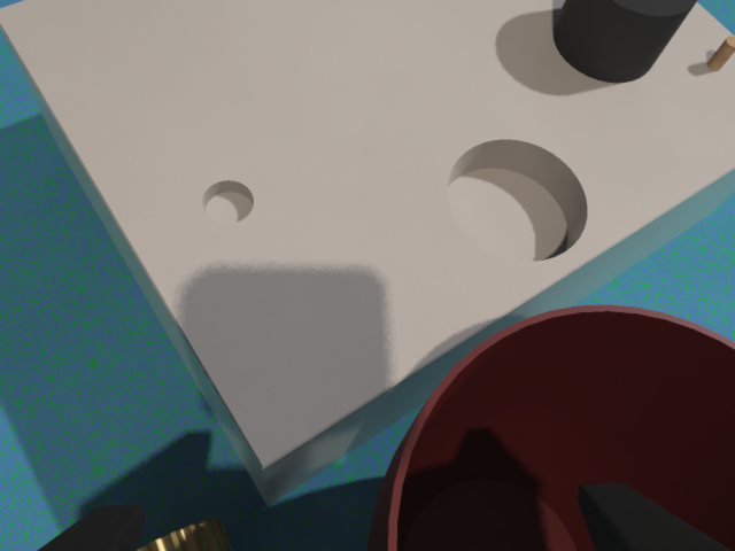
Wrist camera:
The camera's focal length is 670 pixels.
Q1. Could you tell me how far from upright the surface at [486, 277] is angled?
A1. 90°

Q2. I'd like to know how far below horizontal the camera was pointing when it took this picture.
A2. 63°

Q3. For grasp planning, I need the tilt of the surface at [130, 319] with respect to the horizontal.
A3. 0°

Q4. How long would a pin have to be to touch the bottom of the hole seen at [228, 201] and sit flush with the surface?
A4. 0.005 m

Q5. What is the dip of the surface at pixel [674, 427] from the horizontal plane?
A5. 86°

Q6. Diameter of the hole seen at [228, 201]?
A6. 0.013 m

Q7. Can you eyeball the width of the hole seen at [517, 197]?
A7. 0.039 m

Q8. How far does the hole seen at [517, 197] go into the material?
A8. 0.014 m

